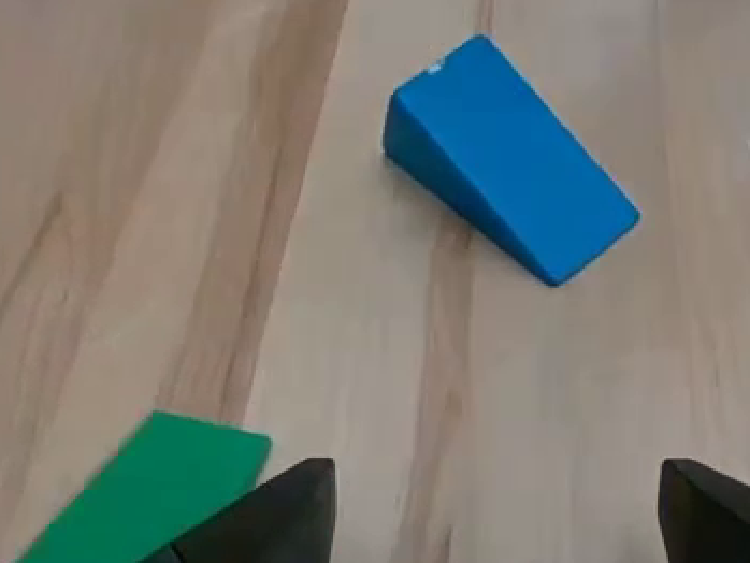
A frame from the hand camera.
Taking the green block at 185,467 as the reference point, is the blue block at 478,138 to the right or to the left in the picture?
Right
Is the blue block at 478,138 narrow enough for the robot's fingers, which open to 1 cm? Yes or no?
No
The green block at 185,467 won't move. To reach it, does the blue block at 478,138 go up or down in the image?
Down
